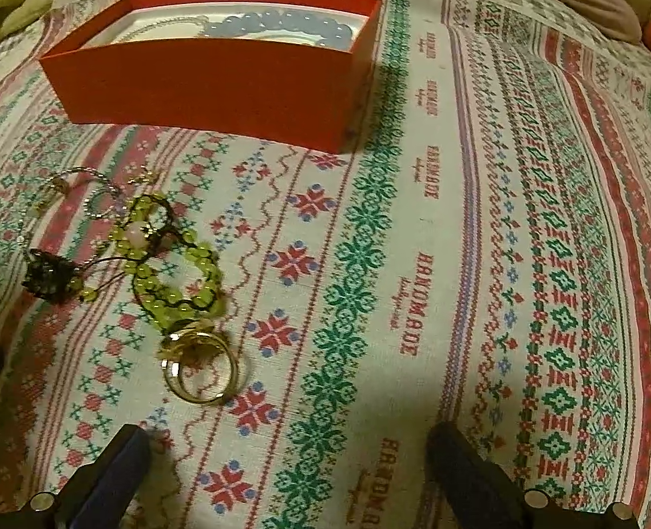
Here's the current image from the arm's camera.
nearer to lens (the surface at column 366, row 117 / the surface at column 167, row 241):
The surface at column 167, row 241
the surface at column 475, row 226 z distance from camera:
14.5 centimetres
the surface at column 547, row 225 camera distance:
15.0 centimetres
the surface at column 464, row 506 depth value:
7.4 centimetres
